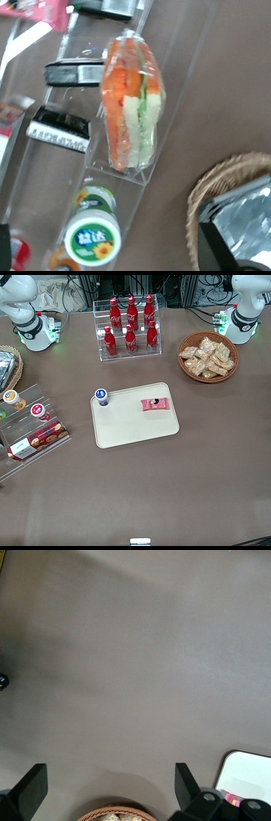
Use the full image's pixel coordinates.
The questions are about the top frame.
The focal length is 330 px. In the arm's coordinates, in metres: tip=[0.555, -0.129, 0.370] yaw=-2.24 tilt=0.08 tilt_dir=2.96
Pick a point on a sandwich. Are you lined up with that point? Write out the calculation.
Sandwich: pixel (131, 102)
Where the gripper would land: (111, 135)
Offset right in the picture ≈ 0.017 m
Offset up in the picture ≈ 0.039 m
Picture right, in the arm's axes = (cos(yaw), sin(yaw)) = (cos(-2.24), sin(-2.24)) = (-0.620, -0.784)
Picture up, in the arm's axes = (-sin(yaw), cos(yaw)) = (0.784, -0.620)
Move = offset right · picture right + offset up · picture up = 0.017 · (-0.620, -0.784) + 0.039 · (0.784, -0.620) = (0.020, -0.038) m
New position = tip + move = (0.555, -0.129) + (0.020, -0.038) = (0.575, -0.167) m
Distance to move = √(0.020² + (-0.038)²) = 0.043 m
Lined up (within 0.02 m)? 0.043 ≥ 0.02, so no
